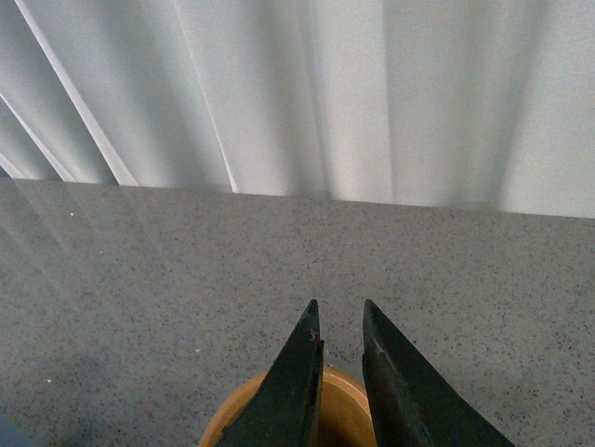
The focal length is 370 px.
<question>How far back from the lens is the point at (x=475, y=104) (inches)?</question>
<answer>about 14.2 in</answer>
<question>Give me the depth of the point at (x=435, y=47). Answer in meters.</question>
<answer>about 0.320 m</answer>
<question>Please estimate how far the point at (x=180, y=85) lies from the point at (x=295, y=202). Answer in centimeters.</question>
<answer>about 20.7 cm</answer>
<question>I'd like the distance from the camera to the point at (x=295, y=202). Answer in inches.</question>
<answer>about 18.8 in</answer>
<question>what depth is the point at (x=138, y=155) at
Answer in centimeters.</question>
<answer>about 53.4 cm</answer>
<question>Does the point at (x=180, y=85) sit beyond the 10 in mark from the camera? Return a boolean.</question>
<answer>true</answer>
